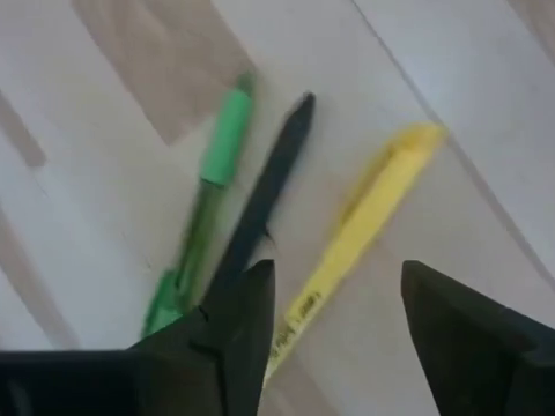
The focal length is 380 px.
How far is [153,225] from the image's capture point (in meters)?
0.151

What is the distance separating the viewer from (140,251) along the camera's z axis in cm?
15.2

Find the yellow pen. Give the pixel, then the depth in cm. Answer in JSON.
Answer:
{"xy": [367, 225], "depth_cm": 12.9}

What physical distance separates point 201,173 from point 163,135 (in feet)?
0.085

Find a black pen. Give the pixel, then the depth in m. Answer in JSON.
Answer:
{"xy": [268, 190], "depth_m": 0.136}

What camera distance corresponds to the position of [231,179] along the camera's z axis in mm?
143

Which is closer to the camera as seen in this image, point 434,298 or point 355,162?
point 434,298

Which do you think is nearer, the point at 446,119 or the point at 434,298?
the point at 434,298

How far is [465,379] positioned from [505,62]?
11.4 cm

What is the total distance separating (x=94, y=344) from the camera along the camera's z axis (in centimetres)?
15.6

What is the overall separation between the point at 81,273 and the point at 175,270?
4.0 centimetres

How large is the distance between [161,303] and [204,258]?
0.93 inches

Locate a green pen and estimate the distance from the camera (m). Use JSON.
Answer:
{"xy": [216, 173], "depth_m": 0.137}

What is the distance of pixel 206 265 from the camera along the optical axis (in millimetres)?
147

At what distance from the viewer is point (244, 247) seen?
13.9cm

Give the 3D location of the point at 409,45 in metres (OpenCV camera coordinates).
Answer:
(0.048, -0.059, 0.134)

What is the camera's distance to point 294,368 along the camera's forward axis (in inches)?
5.62

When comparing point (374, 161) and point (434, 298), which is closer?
point (434, 298)

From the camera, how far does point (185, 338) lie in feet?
0.209

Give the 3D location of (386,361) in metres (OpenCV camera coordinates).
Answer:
(0.041, 0.057, 0.137)
